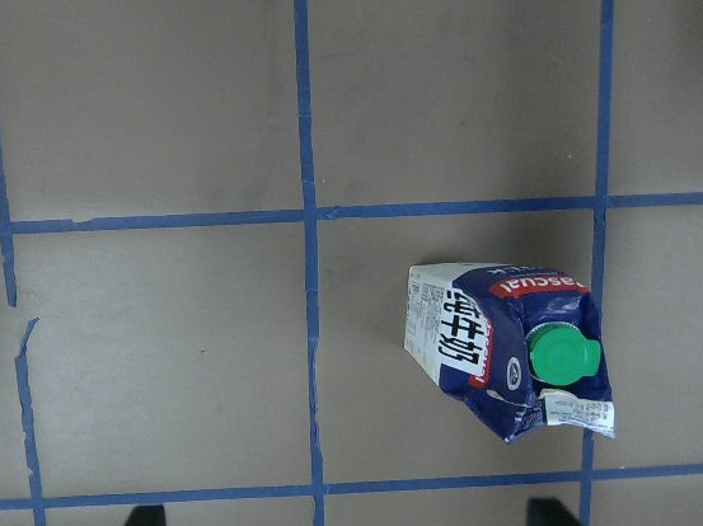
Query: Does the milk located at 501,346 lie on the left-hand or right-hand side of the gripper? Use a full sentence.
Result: Measured against the claw, the milk located at 501,346 lies right.
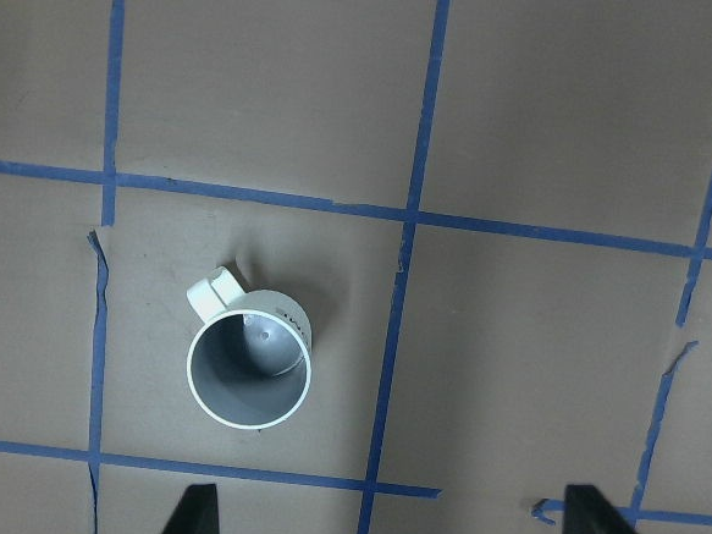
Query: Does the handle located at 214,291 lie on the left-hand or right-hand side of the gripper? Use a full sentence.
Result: Measured against the claw, the handle located at 214,291 lies left.
